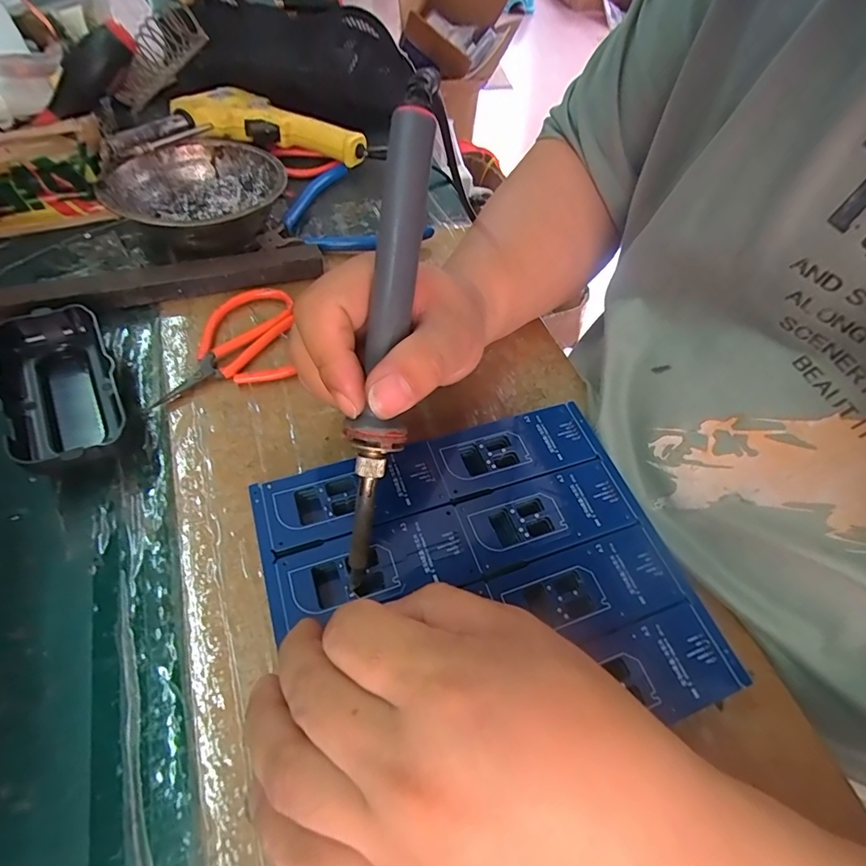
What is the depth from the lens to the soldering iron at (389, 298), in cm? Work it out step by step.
Edges: (412, 77), (362, 586)
Physical span across the view ≈ 21.5 cm
Span in the image = sqrt((412 - 362)^2 + (586 - 77)^2) = 511 px
Focal length ≈ 460 px
Distance = focal length * physical span / span in the image = 460 * 21.5 / 511 = 19.4 cm
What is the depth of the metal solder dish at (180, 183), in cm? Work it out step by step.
Edges: (97, 183), (287, 183)
Physical span across the view ≈ 14.6 cm
Span in the image = 287 - 97 = 190 px
Distance = focal length * physical span / span in the image = 460 * 14.6 / 190 = 35.3 cm
